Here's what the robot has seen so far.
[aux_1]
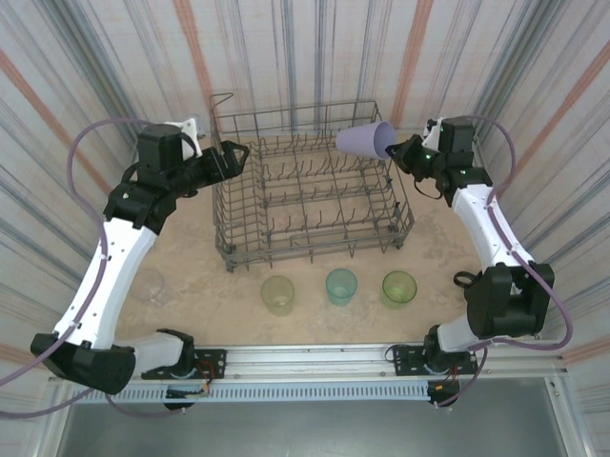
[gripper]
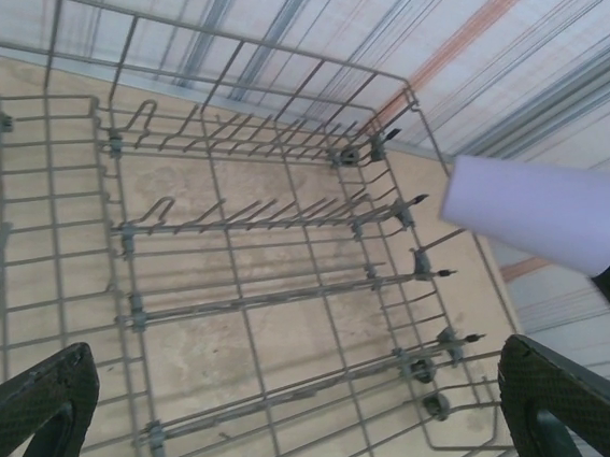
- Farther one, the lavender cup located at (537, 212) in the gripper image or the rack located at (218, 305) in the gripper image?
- the rack
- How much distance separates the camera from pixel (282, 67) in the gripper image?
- approximately 23.9 inches
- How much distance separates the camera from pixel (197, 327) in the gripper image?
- approximately 17.4 inches
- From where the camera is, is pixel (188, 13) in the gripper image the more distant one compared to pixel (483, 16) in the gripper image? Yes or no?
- no
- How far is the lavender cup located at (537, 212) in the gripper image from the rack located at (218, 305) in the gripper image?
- approximately 12.2 inches
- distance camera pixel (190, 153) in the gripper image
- approximately 21.0 inches
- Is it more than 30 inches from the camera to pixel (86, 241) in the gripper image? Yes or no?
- no
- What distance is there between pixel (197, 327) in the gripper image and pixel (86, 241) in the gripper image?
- approximately 5.6 inches
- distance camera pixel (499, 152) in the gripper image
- approximately 34.8 inches
